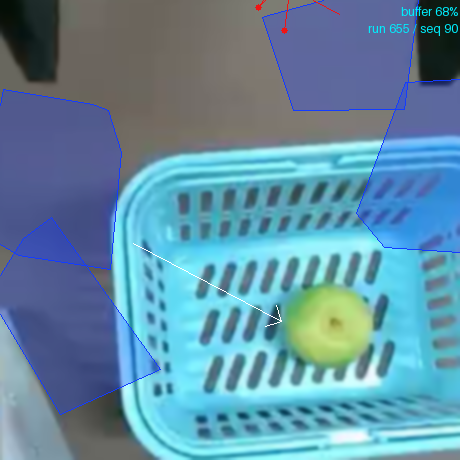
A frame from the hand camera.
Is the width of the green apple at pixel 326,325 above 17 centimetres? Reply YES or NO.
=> NO
